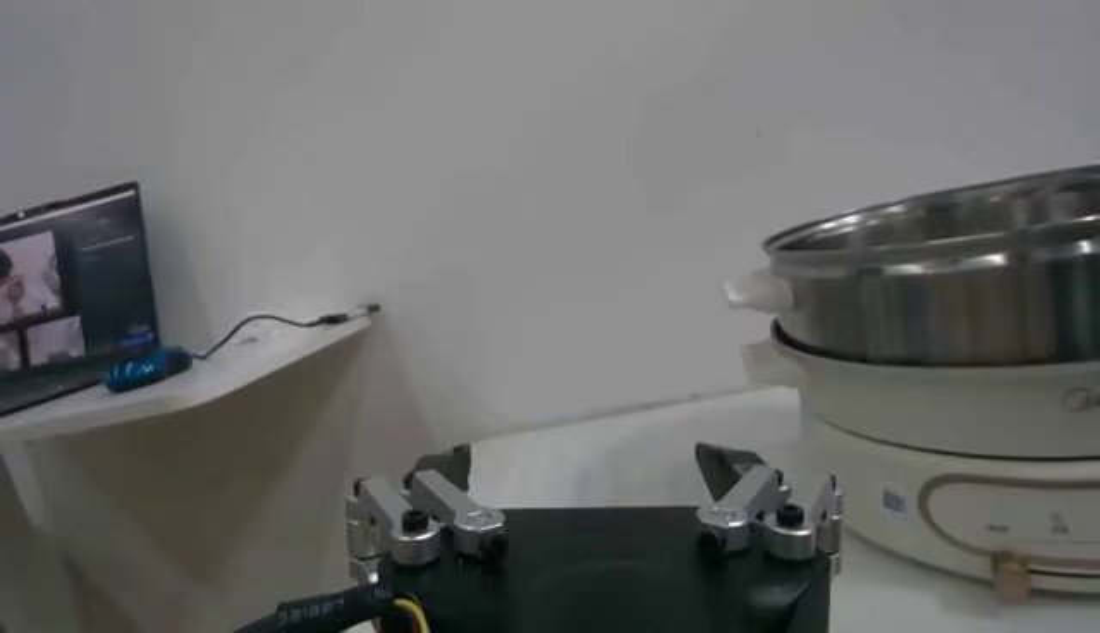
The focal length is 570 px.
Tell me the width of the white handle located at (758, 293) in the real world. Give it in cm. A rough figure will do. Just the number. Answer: 4
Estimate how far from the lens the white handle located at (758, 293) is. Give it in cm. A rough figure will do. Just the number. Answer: 42
